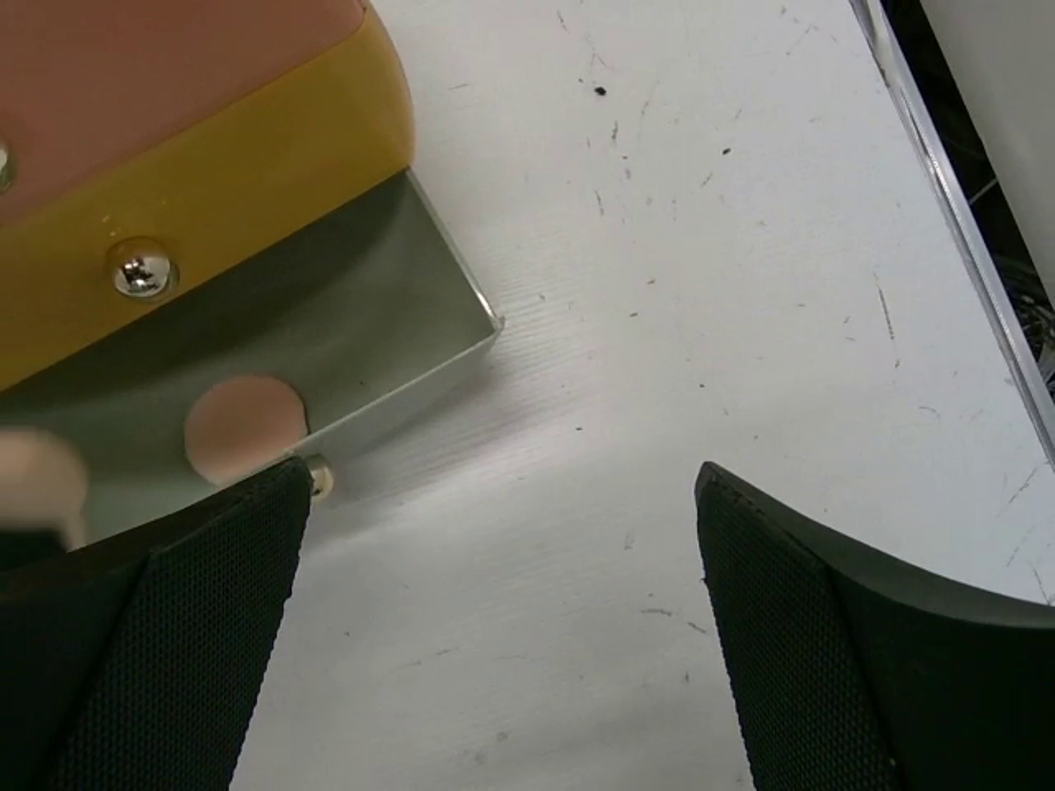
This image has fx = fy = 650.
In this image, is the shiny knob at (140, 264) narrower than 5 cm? yes
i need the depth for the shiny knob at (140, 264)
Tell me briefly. Somewhere near 22.1 cm.
